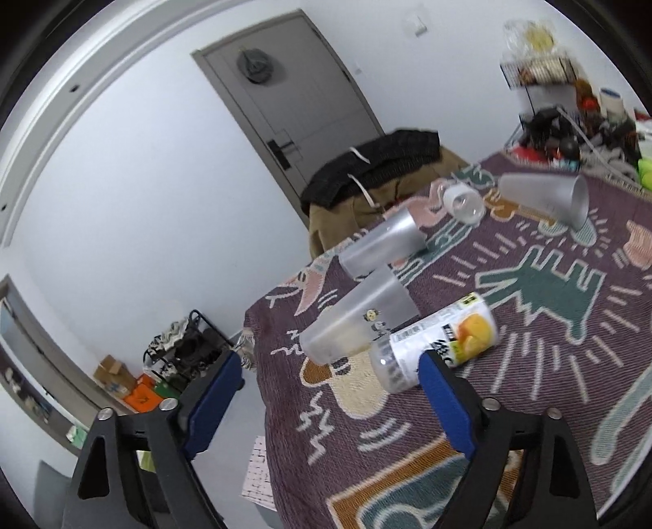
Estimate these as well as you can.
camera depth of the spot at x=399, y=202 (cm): 73
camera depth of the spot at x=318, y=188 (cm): 71
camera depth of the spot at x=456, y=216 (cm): 41
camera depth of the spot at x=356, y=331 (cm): 30
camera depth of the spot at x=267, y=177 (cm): 154
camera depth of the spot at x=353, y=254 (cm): 44
